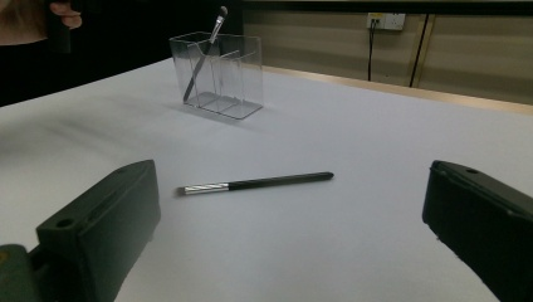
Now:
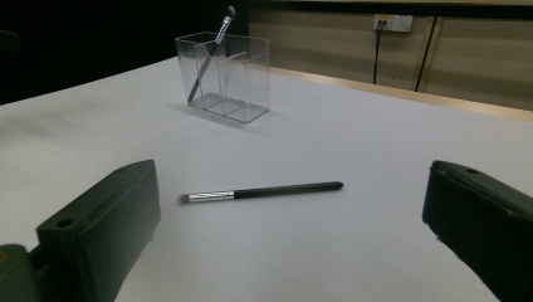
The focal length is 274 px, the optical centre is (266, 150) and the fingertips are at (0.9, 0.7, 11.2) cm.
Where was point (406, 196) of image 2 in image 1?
[397, 186]
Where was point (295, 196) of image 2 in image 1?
[287, 186]
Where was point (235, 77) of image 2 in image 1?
[229, 75]
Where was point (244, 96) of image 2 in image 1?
[238, 94]
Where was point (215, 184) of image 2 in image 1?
[210, 177]
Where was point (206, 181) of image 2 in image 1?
[202, 174]
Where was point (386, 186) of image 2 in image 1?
[376, 176]
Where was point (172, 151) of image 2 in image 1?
[169, 147]
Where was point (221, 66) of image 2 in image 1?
[215, 64]
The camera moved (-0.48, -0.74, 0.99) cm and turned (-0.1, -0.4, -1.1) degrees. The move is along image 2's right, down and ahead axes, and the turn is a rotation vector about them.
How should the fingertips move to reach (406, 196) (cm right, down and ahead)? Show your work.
Same point in image 1: (397, 186)
Lens distortion: small
Without the rotation = (397, 186) rotated by (0.1, 0.4, 1.1) degrees = (399, 188)
Parallax in y = 188 − 196 = -8 px, too small to triangulate
Depth ≈ 24.3 cm
Right of the camera = (x − centre x) × depth / focal length = (406 − 266) × 24.3 / 274 = 12.4 cm
Down from the camera = (y − centre y) × depth / focal length = (196 − 150) × 24.3 / 274 = 4.1 cm
Offset = (right, down, depth) − fingertips = (12.4, 4.1, 24.3) − (0.9, 0.7, 11.2) = (11.5, 3.4, 13.1) cm
Between the fingers? no
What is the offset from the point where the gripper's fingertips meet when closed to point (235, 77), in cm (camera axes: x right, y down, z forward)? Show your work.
Same point in image 1: (229, 75)
Lens distortion: small
Without the rotation = (229, 75) rotated by (0.1, 0.4, 1.1) degrees = (232, 74)
Parallax in x = 232 − 235 = -3 px, too small to triangulate
Depth ≈ 34.2 cm
Right of the camera = (x − centre x) × depth / focal length = (235 − 266) × 34.2 / 274 = -3.9 cm
Down from the camera = (y − centre y) × depth / focal length = (77 − 150) × 34.2 / 274 = -9.1 cm
Offset = (right, down, depth) − fingertips = (-3.9, -9.1, 34.2) − (0.9, 0.7, 11.2) = (-4.8, -9.8, 23.0) cm
Between the fingers? no
